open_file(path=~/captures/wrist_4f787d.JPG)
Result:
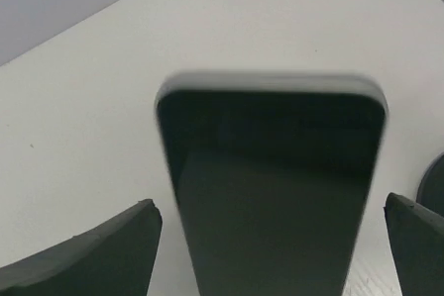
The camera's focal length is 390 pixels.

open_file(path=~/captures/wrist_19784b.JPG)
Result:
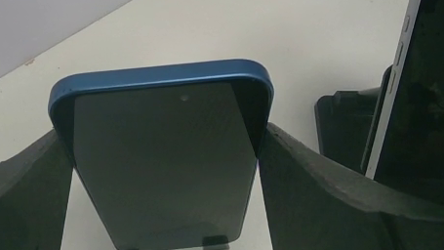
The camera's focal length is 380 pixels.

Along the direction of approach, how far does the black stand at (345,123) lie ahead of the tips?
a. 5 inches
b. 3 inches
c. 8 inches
b

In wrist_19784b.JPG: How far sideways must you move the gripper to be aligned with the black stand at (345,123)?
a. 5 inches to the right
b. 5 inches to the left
a

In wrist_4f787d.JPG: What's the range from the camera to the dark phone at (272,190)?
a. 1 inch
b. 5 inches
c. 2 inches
b

